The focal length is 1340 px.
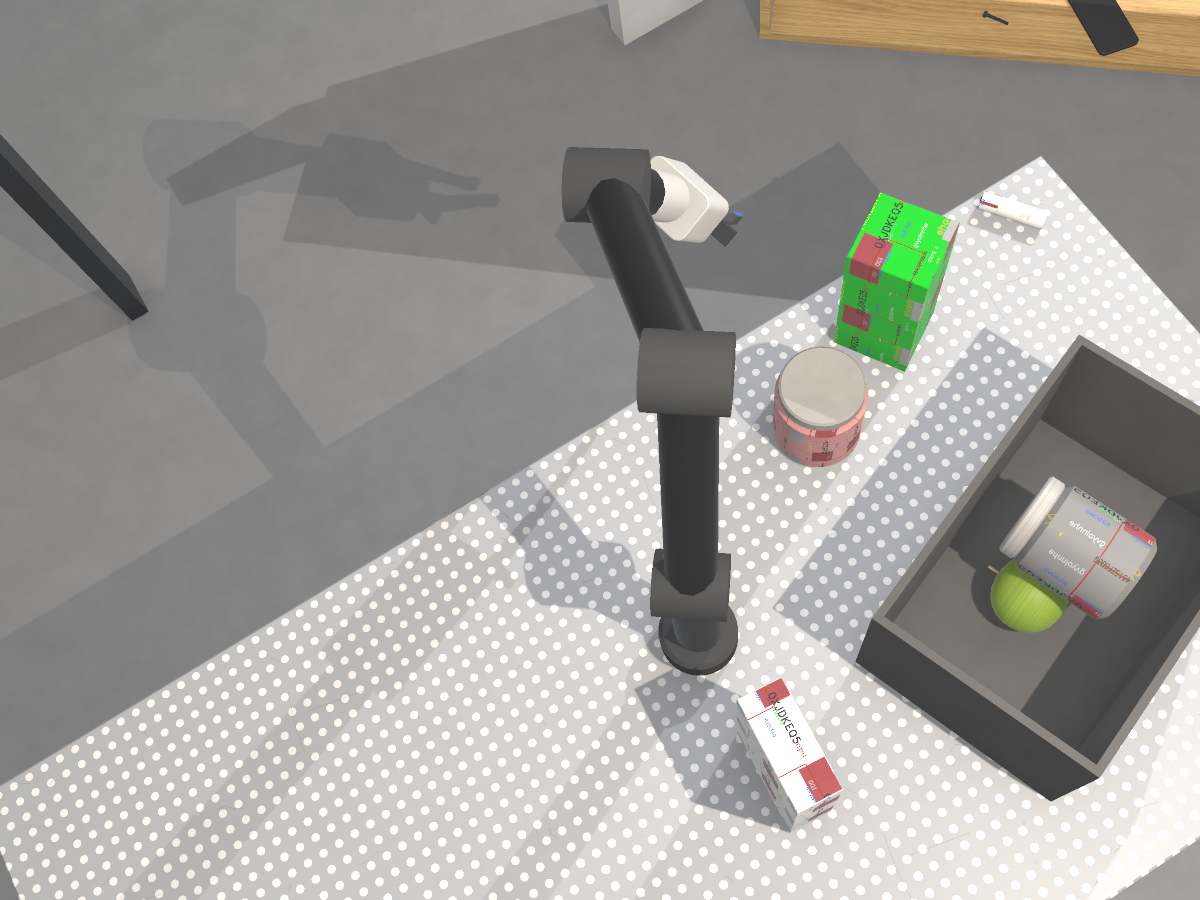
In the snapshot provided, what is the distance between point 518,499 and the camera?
128.8 cm

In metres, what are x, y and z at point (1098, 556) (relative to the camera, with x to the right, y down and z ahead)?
(0.399, 0.085, 1.069)

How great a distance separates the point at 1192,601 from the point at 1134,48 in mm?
1425

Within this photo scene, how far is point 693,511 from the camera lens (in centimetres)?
93.6

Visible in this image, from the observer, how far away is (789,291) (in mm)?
2132

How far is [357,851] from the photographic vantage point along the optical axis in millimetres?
1188

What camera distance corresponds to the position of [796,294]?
2.129 metres

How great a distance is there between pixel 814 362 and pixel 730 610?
234 mm

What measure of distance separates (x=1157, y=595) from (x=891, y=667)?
0.866 feet

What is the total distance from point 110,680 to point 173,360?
0.530 metres

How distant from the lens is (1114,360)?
1096mm

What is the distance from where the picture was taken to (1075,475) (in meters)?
1.237

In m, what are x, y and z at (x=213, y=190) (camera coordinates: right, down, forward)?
(-0.669, -0.449, 2.311)

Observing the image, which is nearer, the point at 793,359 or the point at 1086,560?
the point at 1086,560

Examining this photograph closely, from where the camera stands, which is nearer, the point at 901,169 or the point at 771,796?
the point at 771,796

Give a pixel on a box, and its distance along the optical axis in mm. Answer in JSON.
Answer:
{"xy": [786, 754], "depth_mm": 1009}

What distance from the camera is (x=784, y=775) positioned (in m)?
1.004

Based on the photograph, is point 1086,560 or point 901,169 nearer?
point 1086,560

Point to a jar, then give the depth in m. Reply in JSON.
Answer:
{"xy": [1079, 548], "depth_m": 1.073}
